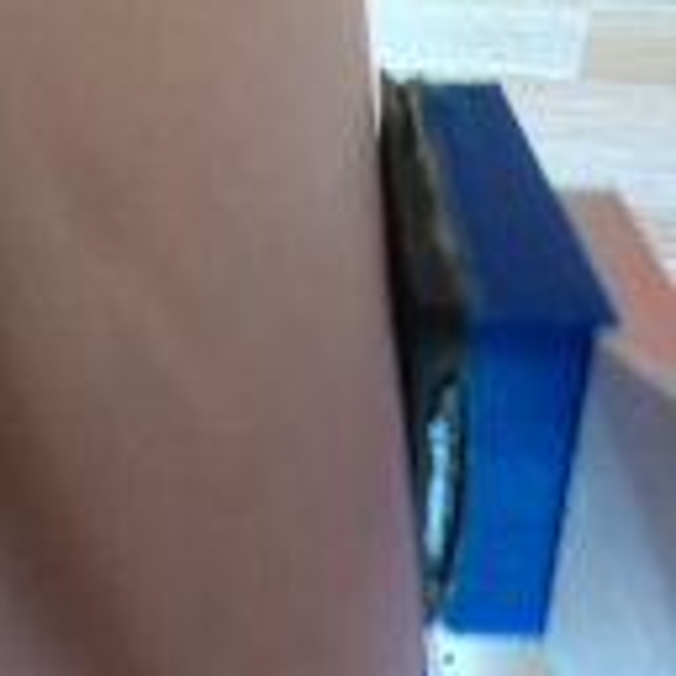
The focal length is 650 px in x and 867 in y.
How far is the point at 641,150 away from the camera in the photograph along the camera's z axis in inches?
17.56

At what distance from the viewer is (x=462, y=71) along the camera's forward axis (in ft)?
1.353

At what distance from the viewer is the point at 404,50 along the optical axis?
40.4cm

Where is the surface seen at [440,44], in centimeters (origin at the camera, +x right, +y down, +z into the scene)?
(6.3, -13.4, 40.3)

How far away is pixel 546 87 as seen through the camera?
0.420 m

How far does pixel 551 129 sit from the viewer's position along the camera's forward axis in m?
0.436

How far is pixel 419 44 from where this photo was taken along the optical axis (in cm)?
40.2

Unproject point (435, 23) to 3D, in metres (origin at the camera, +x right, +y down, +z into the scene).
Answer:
(0.058, -0.141, 0.396)

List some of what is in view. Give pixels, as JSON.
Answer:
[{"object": "pink mug", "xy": [171, 330]}]

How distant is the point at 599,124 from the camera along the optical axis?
43.5 centimetres

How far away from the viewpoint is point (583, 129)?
0.436 meters
